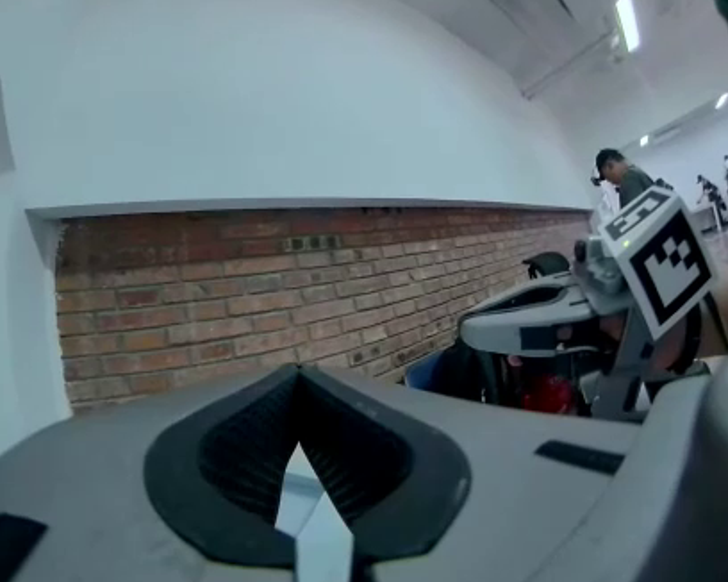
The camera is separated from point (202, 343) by 0.660 m.
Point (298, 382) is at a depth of 0.108 m.
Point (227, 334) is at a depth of 0.705 m.
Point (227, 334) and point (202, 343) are 0.075 m apart.
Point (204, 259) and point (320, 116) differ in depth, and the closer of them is point (204, 259).
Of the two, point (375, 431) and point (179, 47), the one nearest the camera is point (375, 431).
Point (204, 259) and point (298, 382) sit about 0.723 m from each other.
